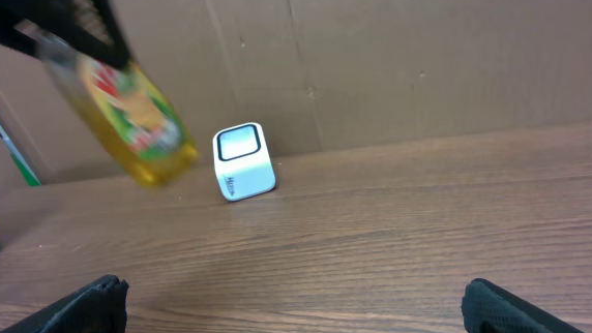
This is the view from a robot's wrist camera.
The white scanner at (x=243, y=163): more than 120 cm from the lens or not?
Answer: no
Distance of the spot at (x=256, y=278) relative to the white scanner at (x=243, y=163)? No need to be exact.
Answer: 21 cm
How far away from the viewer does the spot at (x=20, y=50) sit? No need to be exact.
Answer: 23 cm
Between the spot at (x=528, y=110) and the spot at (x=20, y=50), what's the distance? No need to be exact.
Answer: 64 cm
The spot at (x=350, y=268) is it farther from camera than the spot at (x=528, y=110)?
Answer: no
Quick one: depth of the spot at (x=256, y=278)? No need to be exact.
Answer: 38 cm
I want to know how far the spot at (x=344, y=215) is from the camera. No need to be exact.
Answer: 45 cm
